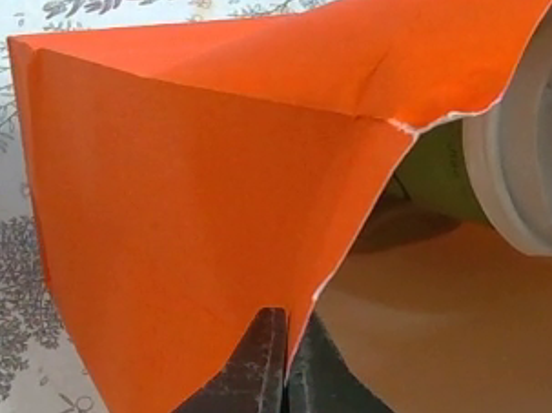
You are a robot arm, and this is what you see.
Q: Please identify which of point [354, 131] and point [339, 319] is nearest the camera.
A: point [354, 131]
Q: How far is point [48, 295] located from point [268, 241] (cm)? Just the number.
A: 21.8
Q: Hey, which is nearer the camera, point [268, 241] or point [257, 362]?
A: point [257, 362]
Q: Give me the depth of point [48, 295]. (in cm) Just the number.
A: 35.2
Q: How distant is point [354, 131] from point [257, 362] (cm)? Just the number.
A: 4.3
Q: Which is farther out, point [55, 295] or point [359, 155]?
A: point [55, 295]
